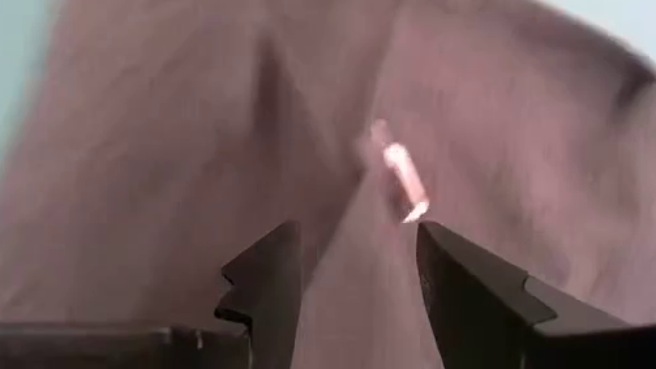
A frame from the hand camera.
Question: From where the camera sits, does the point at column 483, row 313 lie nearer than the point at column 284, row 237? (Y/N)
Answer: Y

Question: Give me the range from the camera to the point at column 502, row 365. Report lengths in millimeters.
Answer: The distance from the camera to the point at column 502, row 365 comes out to 67 mm.

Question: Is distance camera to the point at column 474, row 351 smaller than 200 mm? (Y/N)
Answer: Y

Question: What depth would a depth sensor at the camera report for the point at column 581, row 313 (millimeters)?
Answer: The point at column 581, row 313 sits 64 mm from the camera.

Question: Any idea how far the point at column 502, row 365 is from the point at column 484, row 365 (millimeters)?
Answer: From the point at column 502, row 365 to the point at column 484, row 365 it is 6 mm.

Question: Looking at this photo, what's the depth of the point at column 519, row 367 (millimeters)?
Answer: Seen from the camera, the point at column 519, row 367 lies at a depth of 63 mm.

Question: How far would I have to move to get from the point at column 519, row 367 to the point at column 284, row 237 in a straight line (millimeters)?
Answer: The segment joining the point at column 519, row 367 and the point at column 284, row 237 has a length of 50 mm.

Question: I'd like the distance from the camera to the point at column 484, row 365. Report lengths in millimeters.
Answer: In camera coordinates, the point at column 484, row 365 has a depth of 73 mm.

